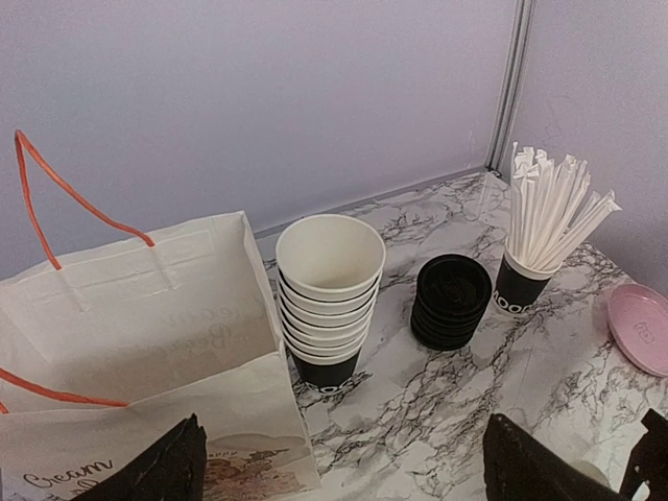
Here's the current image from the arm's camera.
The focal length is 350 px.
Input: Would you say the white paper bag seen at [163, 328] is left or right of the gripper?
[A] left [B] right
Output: [A] left
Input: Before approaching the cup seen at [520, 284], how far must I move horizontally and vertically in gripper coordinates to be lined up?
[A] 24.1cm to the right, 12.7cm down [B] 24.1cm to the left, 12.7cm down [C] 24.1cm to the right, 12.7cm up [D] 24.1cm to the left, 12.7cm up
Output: [A] 24.1cm to the right, 12.7cm down
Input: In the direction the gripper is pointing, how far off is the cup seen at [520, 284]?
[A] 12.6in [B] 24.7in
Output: [A] 12.6in
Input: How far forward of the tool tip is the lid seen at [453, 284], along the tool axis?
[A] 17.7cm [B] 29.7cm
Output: [B] 29.7cm
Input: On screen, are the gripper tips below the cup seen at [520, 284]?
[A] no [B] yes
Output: [B] yes
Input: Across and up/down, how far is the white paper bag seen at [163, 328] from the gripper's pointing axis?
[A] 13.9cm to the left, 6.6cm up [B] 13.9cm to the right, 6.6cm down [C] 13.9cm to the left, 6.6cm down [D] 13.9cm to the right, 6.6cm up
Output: [C] 13.9cm to the left, 6.6cm down
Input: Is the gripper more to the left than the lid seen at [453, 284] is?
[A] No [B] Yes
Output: [B] Yes
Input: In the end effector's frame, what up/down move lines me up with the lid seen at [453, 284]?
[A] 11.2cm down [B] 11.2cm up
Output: [A] 11.2cm down
